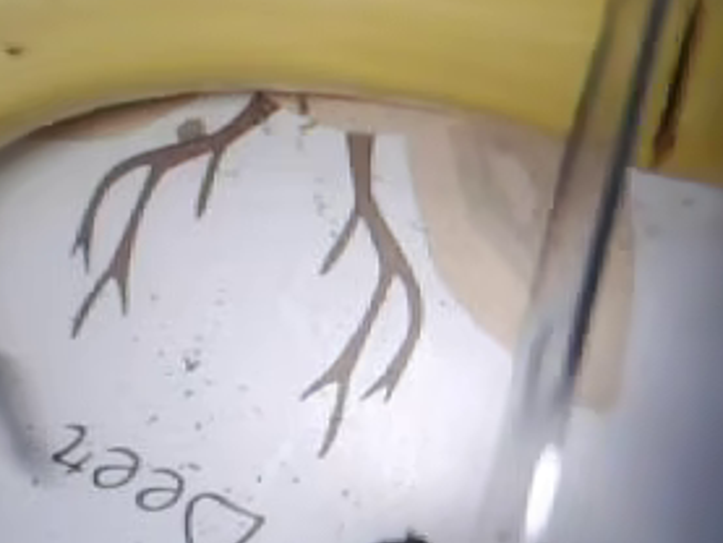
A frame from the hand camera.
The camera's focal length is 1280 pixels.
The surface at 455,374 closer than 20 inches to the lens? Yes
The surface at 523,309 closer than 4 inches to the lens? No
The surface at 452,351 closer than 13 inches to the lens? Yes
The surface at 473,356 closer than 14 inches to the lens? Yes
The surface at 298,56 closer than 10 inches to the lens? Yes
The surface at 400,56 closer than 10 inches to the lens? Yes
